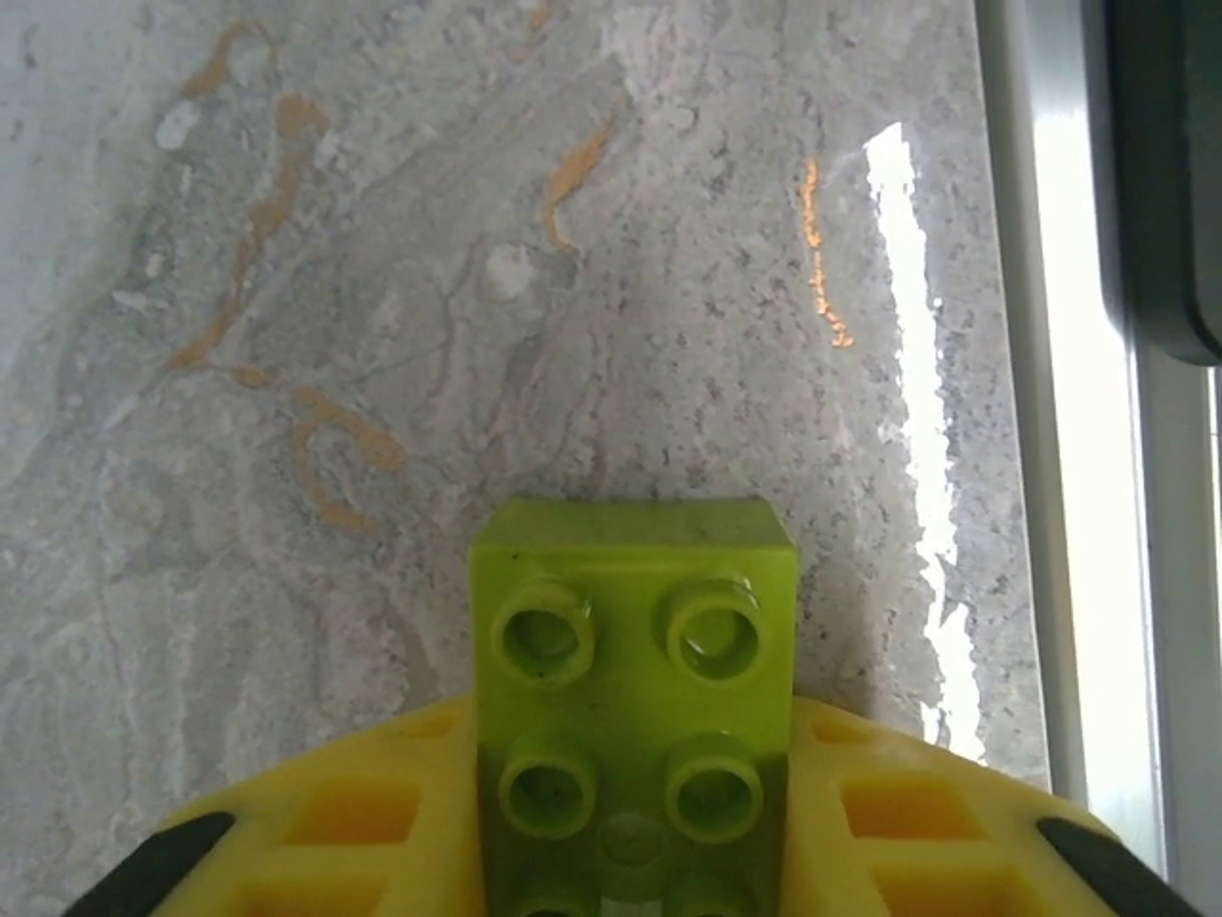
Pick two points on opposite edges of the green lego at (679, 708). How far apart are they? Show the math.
Actual size ≈ 3.0 cm
Opposite edges: (478, 708), (789, 708)
Size in pixels = 789 - 478 = 311 px
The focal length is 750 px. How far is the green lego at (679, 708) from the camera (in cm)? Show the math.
Distance = focal length × actual size / size in pixels = 750 × 3.0 / 311 = 7.2 cm
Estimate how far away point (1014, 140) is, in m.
0.081
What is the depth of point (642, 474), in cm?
8.9
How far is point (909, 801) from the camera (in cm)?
6.8
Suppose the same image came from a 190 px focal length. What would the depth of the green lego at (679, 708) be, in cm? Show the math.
Distance = focal length × actual size / size in pixels = 190 × 3.0 / 311 = 1.8 cm
